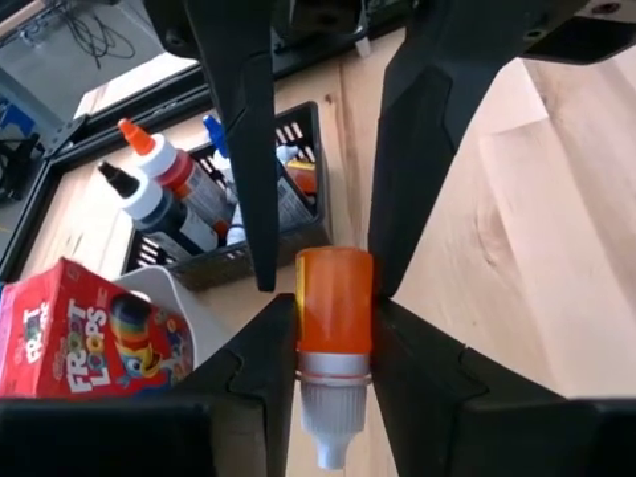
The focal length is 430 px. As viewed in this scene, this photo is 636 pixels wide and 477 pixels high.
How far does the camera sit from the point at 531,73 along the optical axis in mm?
312

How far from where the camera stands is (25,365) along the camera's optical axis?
0.598 feet

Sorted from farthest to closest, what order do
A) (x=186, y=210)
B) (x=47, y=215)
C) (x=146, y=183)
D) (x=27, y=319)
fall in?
(x=47, y=215), (x=186, y=210), (x=146, y=183), (x=27, y=319)

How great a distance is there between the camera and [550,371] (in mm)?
211

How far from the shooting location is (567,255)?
0.237 meters

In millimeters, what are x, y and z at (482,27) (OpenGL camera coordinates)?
(35, 45, -92)

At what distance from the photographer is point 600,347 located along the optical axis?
20.8 centimetres

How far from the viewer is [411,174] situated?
3.89 inches

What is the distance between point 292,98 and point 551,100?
22.1 cm

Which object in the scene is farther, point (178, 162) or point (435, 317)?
point (178, 162)

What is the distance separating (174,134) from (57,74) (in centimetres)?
348.5

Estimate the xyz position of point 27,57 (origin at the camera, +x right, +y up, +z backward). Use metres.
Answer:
(-2.625, 1.632, -3.702)

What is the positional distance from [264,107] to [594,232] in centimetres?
21.8

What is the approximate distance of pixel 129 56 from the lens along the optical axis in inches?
102.19

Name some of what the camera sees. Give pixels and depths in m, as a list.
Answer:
- small orange bottle [333,304]: 0.098 m

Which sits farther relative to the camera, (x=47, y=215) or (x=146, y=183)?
(x=47, y=215)

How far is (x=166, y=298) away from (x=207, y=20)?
19.9cm

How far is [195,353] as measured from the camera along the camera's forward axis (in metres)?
0.228
